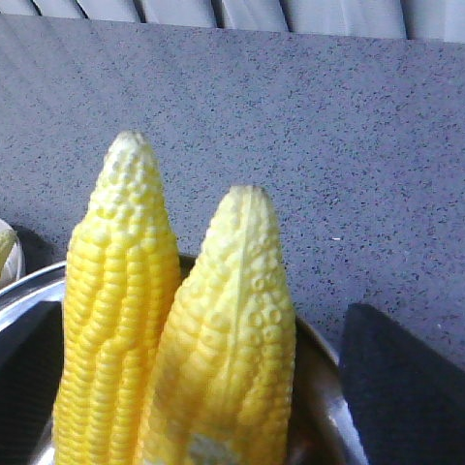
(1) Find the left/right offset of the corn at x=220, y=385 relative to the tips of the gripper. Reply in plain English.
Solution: Something like 0.4 cm right.
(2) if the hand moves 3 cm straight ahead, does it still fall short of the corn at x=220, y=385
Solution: nope
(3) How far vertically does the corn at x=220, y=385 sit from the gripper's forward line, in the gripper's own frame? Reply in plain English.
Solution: Roughly 2.3 cm down.
